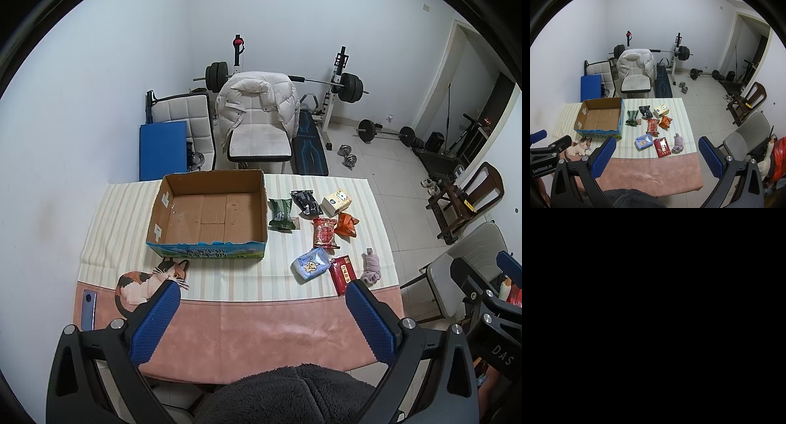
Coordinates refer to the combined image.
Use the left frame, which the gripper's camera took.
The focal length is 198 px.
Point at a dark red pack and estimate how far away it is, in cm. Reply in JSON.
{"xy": [342, 273], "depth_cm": 52.9}
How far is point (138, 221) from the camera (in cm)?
62.3
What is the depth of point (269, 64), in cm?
154.4
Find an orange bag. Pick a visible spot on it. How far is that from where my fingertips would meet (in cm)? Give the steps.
Where the fingertips would meet: pixel (264, 270), depth ≈ 13.1 cm
Orange bag: pixel (346, 224), depth ≈ 59.0 cm
Ahead = object depth - fingertip depth = 59.0 - 13.1 = 45.9 cm
Right of the fingertips ≈ 25.9 cm
Down from the fingertips ≈ -1.8 cm
Straight-line distance = √(ahead² + right² + down²) = √(45.9² + 25.9² + (-1.8)²) = 52.7 cm
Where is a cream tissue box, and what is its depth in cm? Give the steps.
Location: (337, 202)
Edge pixels: (330, 193), (341, 211)
Apparent span = √((341 - 330)² + (211 - 193)²) = 21 px
Physical span ≈ 6.8 cm
Depth = focal length × physical span / apparent span = 198 × 6.8 / 21 = 64.1 cm
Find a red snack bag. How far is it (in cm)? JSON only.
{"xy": [325, 232], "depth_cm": 59.1}
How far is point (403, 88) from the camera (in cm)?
152.7
